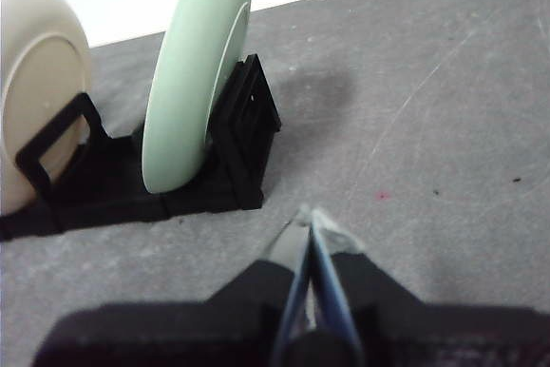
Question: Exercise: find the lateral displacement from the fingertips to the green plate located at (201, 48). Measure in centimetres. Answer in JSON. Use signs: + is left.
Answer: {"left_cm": 6.3}

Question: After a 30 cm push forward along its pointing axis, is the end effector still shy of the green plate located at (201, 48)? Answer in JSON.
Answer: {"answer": false}

